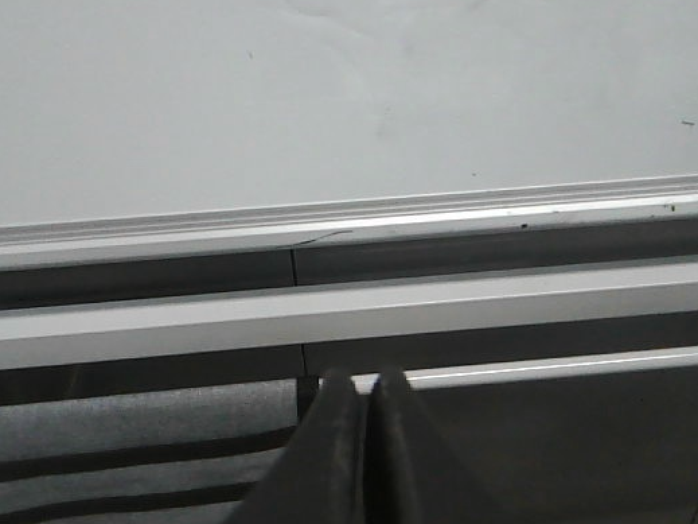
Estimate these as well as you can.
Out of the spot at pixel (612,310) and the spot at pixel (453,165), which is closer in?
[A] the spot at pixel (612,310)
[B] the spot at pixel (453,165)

B

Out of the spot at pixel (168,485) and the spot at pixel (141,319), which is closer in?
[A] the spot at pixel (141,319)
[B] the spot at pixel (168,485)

A

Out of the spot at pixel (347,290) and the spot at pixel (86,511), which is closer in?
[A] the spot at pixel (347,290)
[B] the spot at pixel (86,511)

A

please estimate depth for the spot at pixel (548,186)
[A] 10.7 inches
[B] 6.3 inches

A

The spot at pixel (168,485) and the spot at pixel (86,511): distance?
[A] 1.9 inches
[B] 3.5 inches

A

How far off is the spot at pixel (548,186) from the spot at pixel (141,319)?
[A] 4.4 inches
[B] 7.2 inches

B

